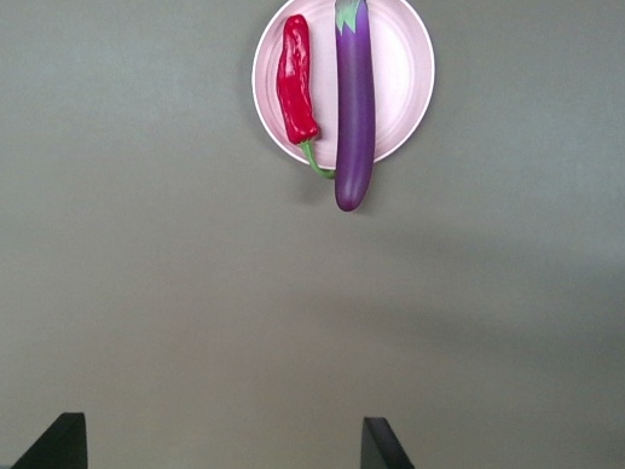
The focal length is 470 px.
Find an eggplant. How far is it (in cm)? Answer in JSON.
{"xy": [356, 140], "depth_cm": 49.5}
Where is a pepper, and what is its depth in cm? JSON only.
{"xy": [302, 129], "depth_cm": 52.5}
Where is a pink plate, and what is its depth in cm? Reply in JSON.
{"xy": [404, 65], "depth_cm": 52.1}
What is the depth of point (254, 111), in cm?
55.7
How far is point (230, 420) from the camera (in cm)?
65.8
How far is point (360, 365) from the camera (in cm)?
62.0
